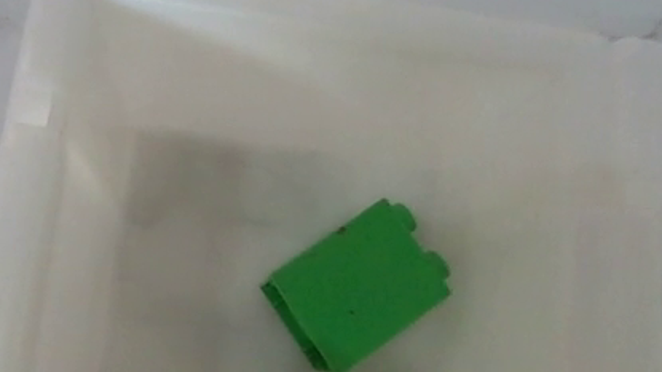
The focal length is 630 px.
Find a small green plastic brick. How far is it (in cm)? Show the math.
Location: (362, 283)
Edges: (326, 239), (394, 335)
Apparent span = √((394 − 326)² + (335 − 239)²) = 118 px
Actual span ≈ 3.1 cm
Depth = focal length × actual span / apparent span = 630 × 3.1 / 118 = 16.6 cm
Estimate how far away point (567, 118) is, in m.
0.13
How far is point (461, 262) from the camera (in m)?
0.20
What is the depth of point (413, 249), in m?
0.17
